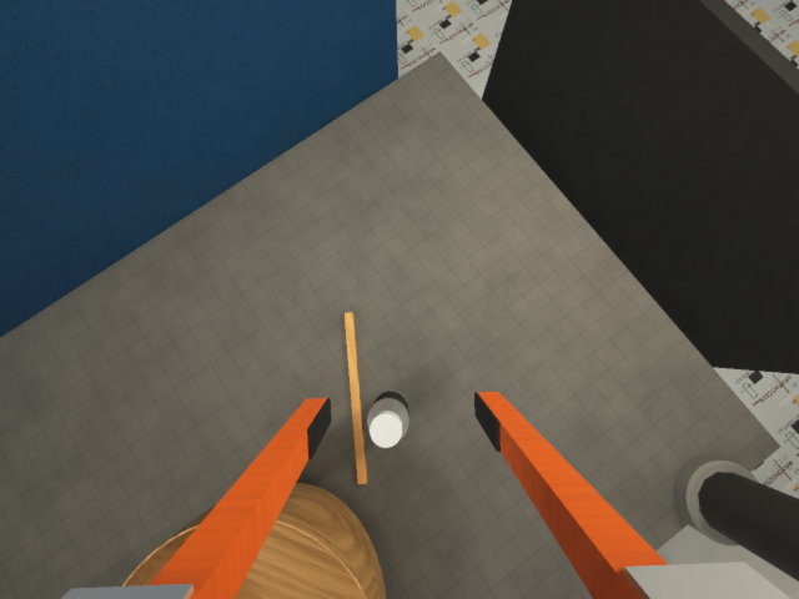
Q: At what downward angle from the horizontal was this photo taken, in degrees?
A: Around 82 degrees.
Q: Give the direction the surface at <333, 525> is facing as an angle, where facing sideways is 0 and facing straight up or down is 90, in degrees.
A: Around 3 degrees.
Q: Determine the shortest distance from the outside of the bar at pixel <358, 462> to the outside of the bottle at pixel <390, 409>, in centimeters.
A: Around 1.6 cm.
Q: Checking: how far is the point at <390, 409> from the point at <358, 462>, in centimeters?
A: Around 12.0 cm.
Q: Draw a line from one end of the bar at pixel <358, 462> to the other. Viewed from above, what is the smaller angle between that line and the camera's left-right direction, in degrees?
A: Around 84 degrees.
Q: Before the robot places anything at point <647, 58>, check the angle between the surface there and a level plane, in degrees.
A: Around 90 degrees.
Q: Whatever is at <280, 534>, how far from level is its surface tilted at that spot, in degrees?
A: Around 0 degrees.
